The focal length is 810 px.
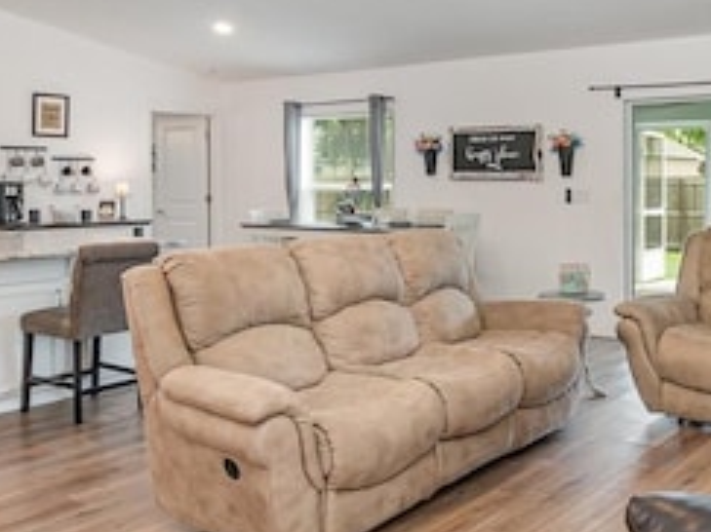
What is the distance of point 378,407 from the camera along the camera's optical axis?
3.04 m

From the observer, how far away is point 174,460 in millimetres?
3227

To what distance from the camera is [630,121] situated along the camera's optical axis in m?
6.47

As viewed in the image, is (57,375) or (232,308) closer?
(232,308)

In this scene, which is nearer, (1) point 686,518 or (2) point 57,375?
(1) point 686,518

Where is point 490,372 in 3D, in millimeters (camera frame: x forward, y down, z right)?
(3454, 446, 590)

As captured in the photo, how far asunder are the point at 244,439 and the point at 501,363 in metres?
1.21

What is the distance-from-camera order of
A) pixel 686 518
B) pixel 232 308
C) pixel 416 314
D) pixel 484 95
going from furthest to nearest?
pixel 484 95
pixel 416 314
pixel 232 308
pixel 686 518

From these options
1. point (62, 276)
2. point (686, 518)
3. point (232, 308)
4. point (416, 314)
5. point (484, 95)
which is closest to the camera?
point (686, 518)

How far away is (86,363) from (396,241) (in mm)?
2394

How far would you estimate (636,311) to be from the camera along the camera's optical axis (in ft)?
13.8

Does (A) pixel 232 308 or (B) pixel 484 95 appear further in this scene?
(B) pixel 484 95

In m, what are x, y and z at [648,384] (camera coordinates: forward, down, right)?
(4.16, 0.63, 1.56)

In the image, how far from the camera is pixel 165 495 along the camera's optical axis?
131 inches

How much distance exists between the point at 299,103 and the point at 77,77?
2.09m

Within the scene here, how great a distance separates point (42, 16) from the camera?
8.06m

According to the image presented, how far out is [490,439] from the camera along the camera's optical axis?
3.58 m

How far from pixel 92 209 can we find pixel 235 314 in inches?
226

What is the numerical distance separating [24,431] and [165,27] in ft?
14.2

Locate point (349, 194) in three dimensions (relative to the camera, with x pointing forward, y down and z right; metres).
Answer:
(8.88, -0.79, 0.01)

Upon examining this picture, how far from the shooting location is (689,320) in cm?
435

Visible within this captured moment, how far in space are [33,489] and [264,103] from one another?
622 centimetres

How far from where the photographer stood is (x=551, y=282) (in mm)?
7171
